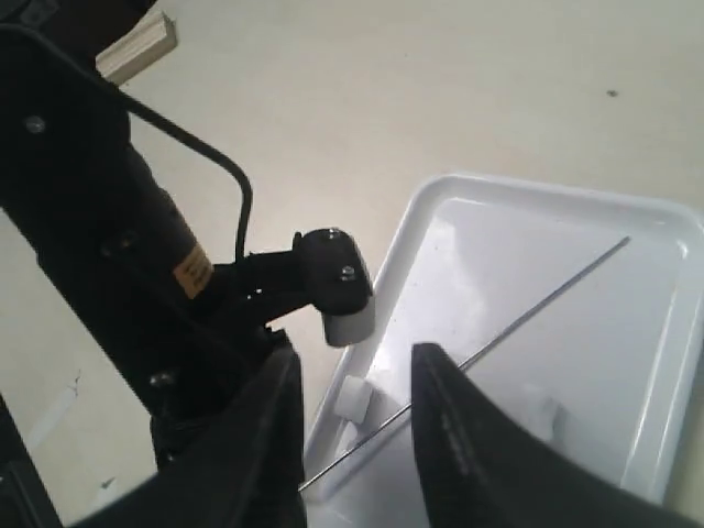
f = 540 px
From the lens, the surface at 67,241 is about 193 mm away.
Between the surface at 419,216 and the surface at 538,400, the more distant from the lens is the surface at 419,216.
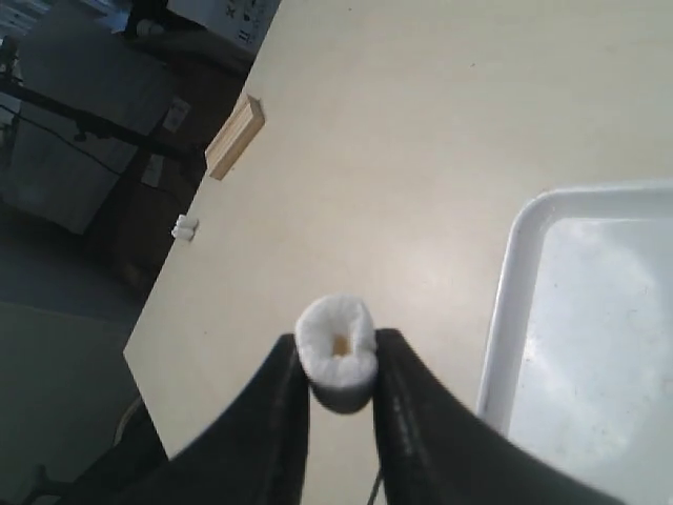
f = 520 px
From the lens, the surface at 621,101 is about 299 mm away.
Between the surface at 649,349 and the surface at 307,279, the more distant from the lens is the surface at 307,279.
